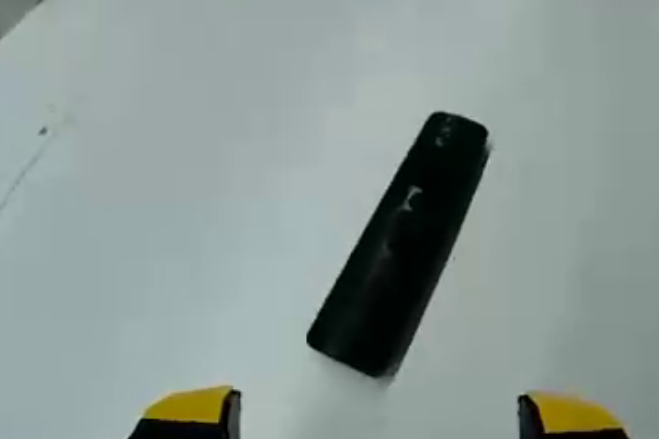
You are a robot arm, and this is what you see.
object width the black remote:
4.0 cm
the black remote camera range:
16.0 cm
